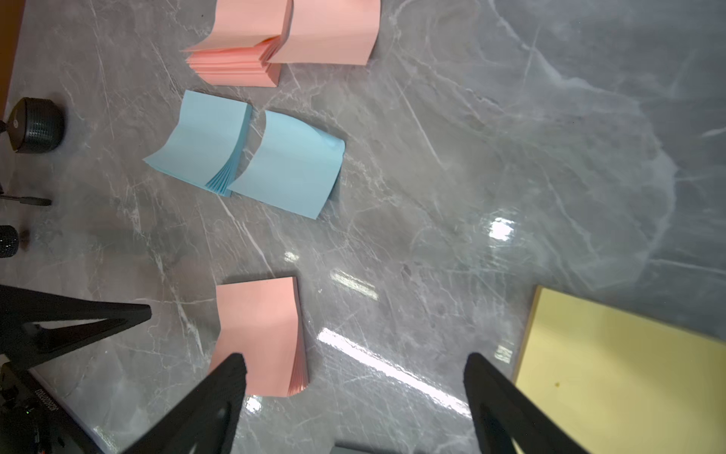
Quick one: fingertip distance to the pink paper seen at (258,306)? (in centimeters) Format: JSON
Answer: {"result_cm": 13.7}
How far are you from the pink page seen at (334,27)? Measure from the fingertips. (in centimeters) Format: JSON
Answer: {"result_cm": 21.5}
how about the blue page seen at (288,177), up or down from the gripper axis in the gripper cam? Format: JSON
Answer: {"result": "up"}
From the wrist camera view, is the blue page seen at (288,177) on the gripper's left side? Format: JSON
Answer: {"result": true}
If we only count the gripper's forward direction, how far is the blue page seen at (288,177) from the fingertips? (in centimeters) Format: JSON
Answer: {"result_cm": 12.6}
